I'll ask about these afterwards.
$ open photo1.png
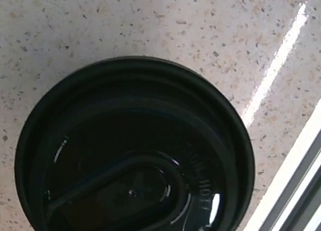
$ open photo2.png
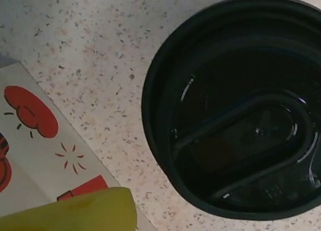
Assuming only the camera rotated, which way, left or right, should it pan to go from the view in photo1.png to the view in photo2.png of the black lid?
Left
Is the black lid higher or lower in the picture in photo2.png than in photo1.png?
Higher
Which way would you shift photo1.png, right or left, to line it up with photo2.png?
Right
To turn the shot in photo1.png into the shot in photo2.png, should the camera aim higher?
No
